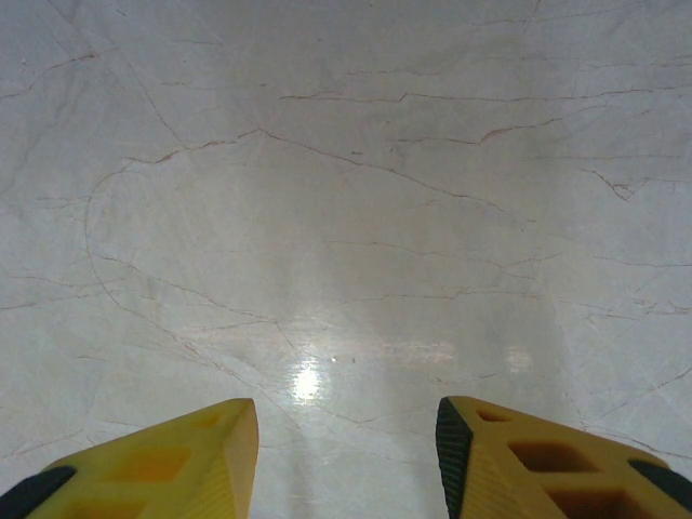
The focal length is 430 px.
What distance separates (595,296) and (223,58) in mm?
179

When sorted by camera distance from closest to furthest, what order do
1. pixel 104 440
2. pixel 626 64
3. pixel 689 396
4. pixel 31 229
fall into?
pixel 626 64, pixel 689 396, pixel 31 229, pixel 104 440

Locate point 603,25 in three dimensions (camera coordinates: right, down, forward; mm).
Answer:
(91, -82, 146)

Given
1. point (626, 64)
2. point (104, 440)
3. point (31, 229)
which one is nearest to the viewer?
point (626, 64)

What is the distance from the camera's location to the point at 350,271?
186 mm

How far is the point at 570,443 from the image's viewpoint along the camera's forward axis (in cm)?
6.8

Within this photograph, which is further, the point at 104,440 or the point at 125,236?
the point at 104,440

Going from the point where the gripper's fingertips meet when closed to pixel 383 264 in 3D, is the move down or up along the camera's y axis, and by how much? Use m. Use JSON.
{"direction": "up", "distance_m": 0.034}

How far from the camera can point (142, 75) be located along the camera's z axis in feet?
0.598

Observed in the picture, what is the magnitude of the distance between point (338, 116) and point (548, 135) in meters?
0.080

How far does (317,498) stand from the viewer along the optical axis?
219 millimetres

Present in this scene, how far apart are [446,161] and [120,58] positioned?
14.6 cm

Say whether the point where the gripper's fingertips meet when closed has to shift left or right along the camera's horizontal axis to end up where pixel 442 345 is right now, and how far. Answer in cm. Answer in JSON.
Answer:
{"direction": "right", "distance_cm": 4.3}

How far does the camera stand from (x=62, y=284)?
0.217 m

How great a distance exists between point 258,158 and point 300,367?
0.321ft

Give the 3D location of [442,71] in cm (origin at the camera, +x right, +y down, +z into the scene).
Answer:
(3.8, -7.1, 15.9)

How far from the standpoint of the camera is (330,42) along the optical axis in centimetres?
16.5

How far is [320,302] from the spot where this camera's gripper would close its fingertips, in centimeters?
10.1

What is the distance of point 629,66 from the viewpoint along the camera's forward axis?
5.81 inches

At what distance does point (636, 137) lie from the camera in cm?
15.2

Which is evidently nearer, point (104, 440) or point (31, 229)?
point (31, 229)

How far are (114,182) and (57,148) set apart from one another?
0.105ft

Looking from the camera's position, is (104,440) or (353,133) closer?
(353,133)

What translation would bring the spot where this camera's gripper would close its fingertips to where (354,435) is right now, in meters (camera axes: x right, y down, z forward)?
(0.005, 0.049, 0.113)

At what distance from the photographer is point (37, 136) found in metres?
0.199

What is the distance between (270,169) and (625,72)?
137 millimetres

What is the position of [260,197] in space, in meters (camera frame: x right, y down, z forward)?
(-0.035, -0.028, 0.185)
